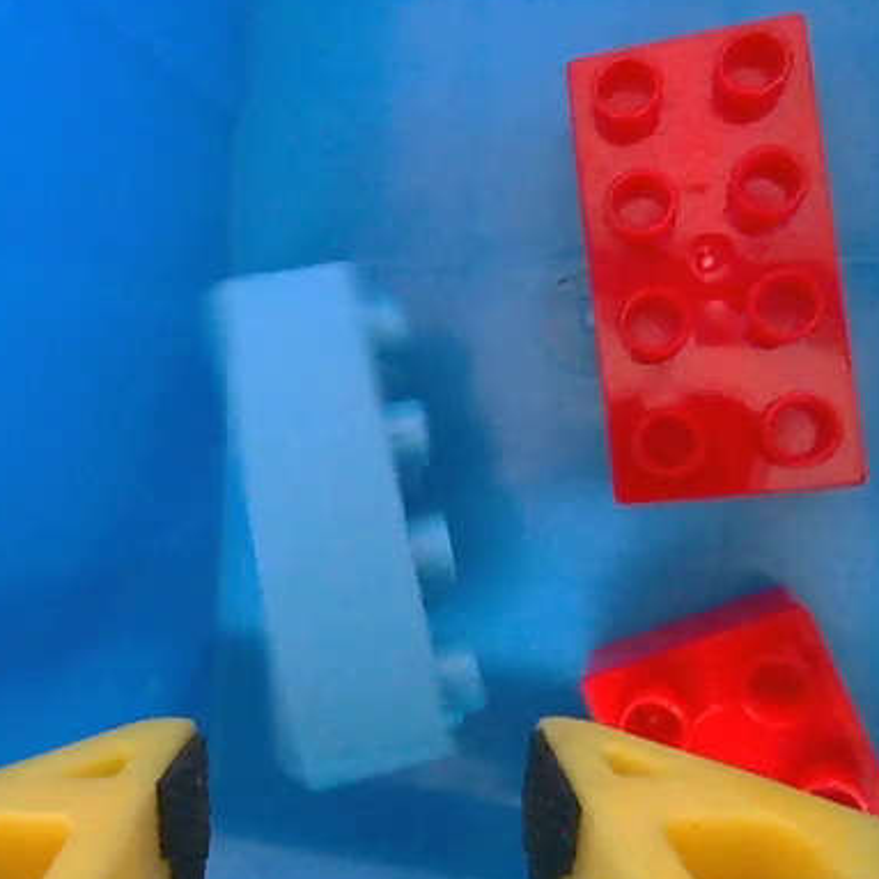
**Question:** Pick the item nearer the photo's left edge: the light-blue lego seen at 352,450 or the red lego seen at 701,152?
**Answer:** the light-blue lego

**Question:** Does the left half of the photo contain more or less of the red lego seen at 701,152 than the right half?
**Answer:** less

